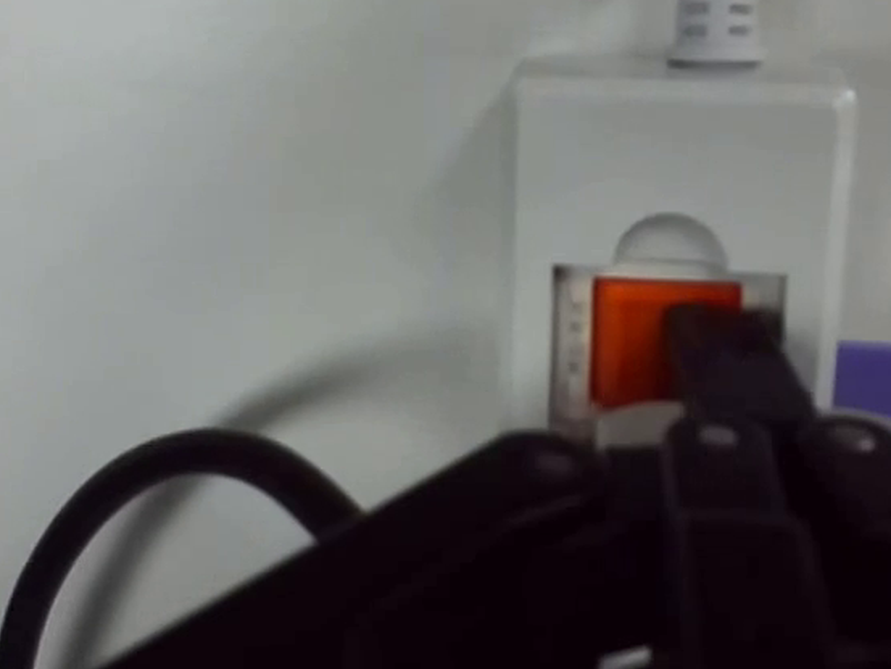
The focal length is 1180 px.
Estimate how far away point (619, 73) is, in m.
0.167
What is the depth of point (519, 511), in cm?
11.2
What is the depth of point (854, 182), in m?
0.199
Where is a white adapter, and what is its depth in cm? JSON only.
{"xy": [683, 163], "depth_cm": 15.9}
